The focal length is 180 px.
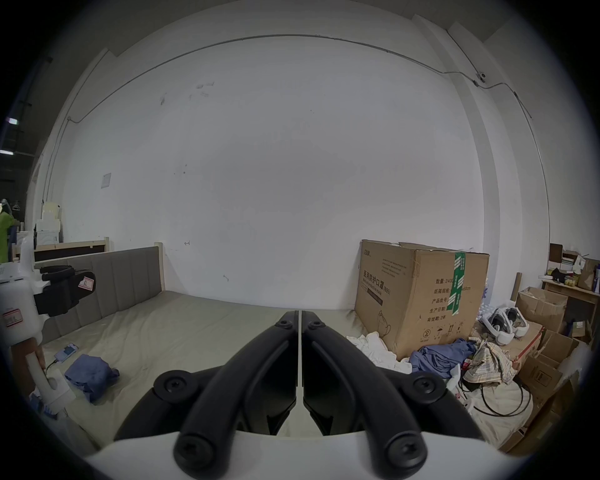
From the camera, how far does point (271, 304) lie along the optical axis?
118.9cm

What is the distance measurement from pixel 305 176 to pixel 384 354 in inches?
43.59

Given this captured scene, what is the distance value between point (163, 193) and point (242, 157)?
72.8cm

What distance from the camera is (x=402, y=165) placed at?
1.137 m

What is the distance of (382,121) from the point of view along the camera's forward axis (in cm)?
111.7

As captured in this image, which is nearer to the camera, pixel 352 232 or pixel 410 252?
pixel 410 252

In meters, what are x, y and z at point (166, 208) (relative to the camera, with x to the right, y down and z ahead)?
(-1.069, -0.259, 1.146)

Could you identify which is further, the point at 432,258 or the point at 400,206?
the point at 400,206

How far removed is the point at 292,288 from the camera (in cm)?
118.4

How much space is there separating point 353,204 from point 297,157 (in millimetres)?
504

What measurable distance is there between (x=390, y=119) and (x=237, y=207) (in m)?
1.400

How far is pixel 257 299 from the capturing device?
46.71 inches

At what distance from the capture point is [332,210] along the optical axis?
1.158m

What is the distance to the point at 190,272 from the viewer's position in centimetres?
117.6

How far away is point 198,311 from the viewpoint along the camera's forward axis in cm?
92.8

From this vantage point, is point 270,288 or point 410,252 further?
point 270,288

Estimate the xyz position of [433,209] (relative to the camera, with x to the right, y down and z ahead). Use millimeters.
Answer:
(1078, -251, 1156)

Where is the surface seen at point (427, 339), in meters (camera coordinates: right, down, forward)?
(0.553, 0.429, 0.562)

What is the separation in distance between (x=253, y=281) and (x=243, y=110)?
1314 mm

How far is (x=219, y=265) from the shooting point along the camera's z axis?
117.5 cm

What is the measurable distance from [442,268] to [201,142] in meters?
1.693
